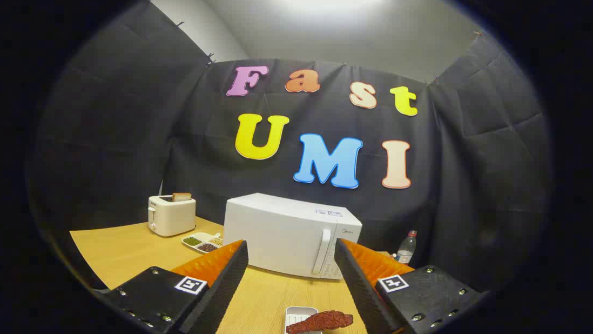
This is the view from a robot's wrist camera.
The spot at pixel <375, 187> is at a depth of 82.1 cm.
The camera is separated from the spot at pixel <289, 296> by 34.5 cm.
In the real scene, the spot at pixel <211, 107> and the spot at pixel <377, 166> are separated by 108.8 cm, point to point.
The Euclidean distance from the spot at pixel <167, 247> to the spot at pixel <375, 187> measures 95.9 cm.
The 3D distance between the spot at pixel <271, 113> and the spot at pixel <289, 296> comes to 100.8 cm.
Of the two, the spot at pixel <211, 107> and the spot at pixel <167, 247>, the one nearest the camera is the spot at pixel <167, 247>.
